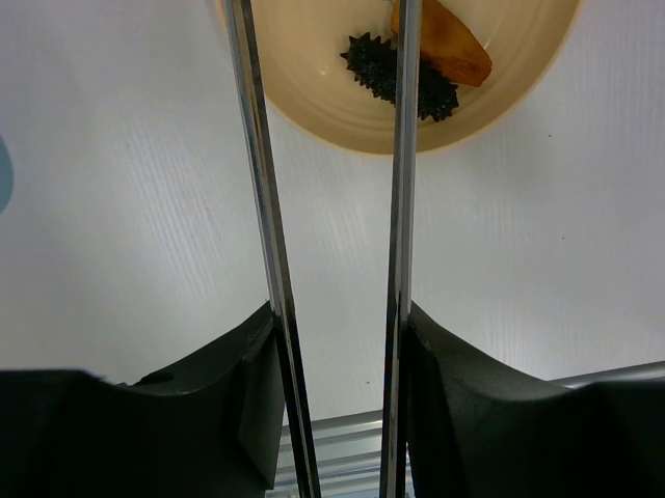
point-to-point distance the surface at 514,371–the surface at 365,156: 21 cm.
estimated depth of the surface at 512,286: 32 cm.
the surface at 94,158 camera range: 27 cm.
depth at the surface at 270,374: 11 cm.
the surface at 357,397 camera distance: 36 cm.
the surface at 514,371 z distance from camera: 8 cm.
the surface at 365,156 depth from viewpoint: 27 cm.
